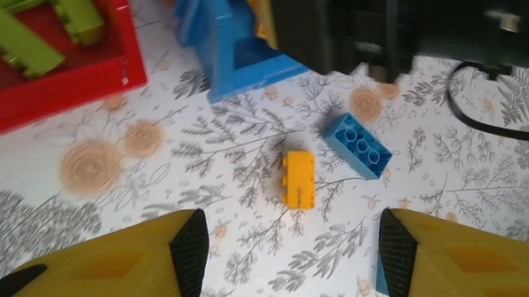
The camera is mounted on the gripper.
The orange-yellow brick near (299, 178) lies ahead of the gripper tips, along the gripper axis, by sixteen centimetres.
The red bin near (124, 54) has a depth from the camera of twenty-four centimetres.
For the fingers to line up with the blue brick near (357, 144), the hand should shift six centimetres right.
The forward offset of the blue brick near (357, 144) from the gripper's fingertips along the tool axis is twenty-one centimetres.
